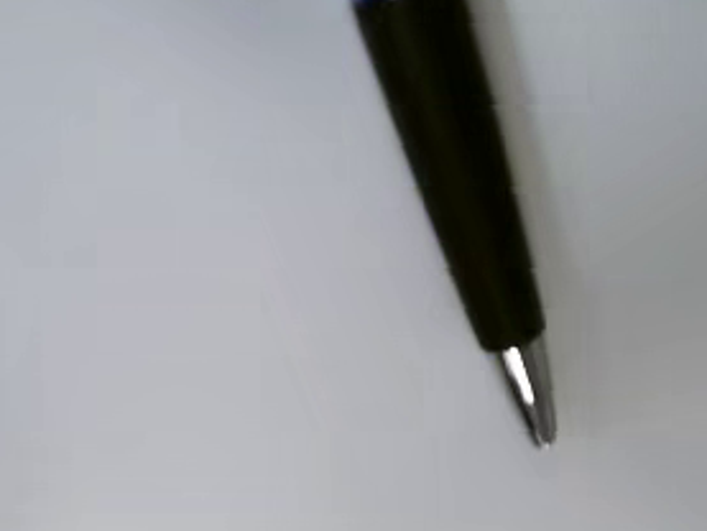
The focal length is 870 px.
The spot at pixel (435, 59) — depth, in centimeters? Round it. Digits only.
10
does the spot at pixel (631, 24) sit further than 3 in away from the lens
Yes.
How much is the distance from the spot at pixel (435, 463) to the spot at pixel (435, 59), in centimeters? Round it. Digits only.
6
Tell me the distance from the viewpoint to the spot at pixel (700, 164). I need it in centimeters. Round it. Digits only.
11
